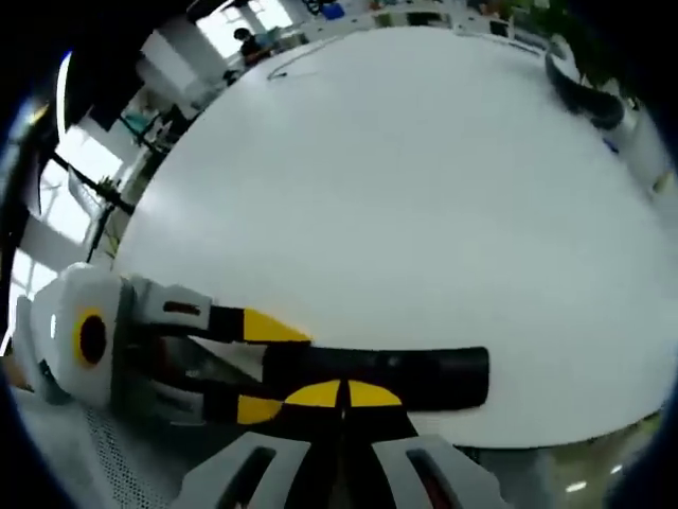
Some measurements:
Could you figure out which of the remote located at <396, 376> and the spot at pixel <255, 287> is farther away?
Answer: The more distant is the spot at pixel <255, 287>.
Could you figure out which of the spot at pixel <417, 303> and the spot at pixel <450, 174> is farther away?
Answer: The more distant is the spot at pixel <450, 174>.
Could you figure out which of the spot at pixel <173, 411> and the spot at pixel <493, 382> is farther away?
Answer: The more distant is the spot at pixel <493, 382>.
